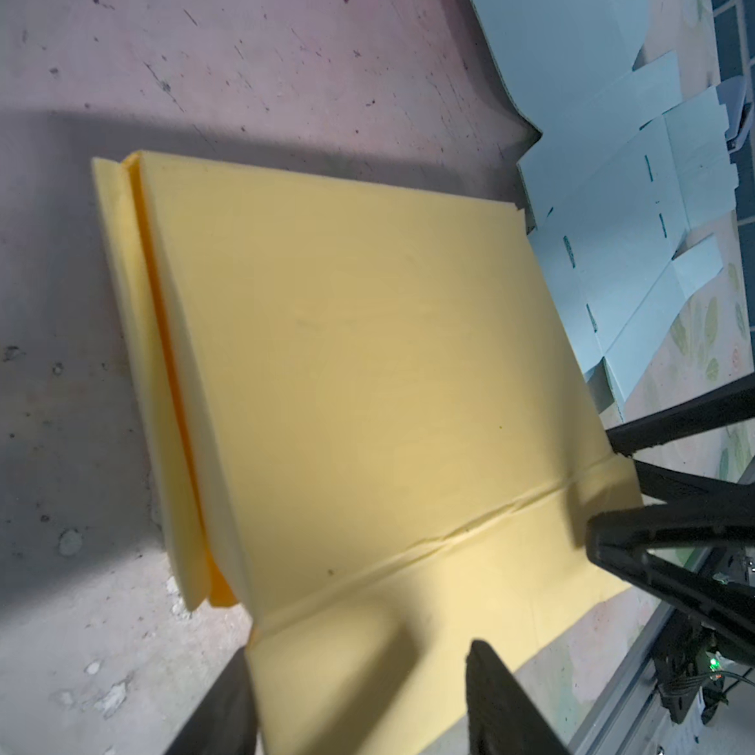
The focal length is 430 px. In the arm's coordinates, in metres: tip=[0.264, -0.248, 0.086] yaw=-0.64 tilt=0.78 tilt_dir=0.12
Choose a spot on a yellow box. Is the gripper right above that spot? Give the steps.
Yellow box: at (388, 465)
Spot straight below the gripper: (357, 664)
Gap right in the picture ≈ 0.014 m
Gap up in the picture ≈ 0.039 m
Picture right, in the arm's axes = (cos(yaw), sin(yaw)) = (cos(-0.64), sin(-0.64)) = (0.802, -0.597)
Picture up, in the arm's axes = (-sin(yaw), cos(yaw)) = (0.597, 0.802)
Move = gap right × picture right + gap up × picture up = 0.014 × (0.802, -0.597) + 0.039 × (0.597, 0.802) = (0.035, 0.023) m
New position = tip + move = (0.264, -0.248) + (0.035, 0.023) = (0.299, -0.225) m
Length of the move = √(0.035² + 0.023²) = 0.042 m
Lined up (within 0.02 m)? 0.042 ≥ 0.02, so no
